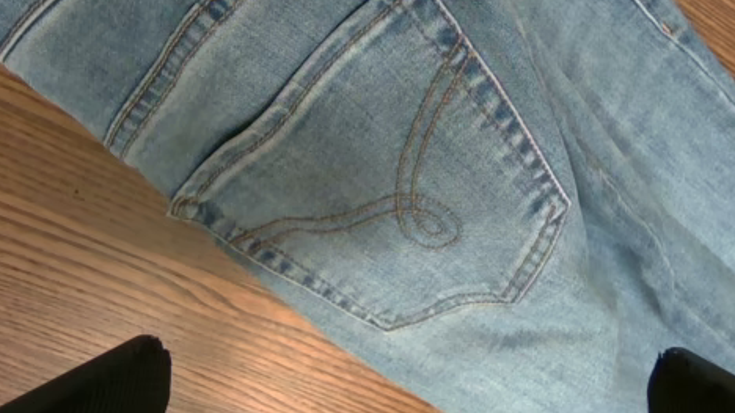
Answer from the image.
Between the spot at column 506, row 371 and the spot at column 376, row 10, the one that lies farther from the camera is the spot at column 506, row 371.
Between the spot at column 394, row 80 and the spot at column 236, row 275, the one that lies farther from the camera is the spot at column 236, row 275.
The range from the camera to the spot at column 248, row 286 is 28.0 cm.
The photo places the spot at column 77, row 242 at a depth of 26.4 cm.
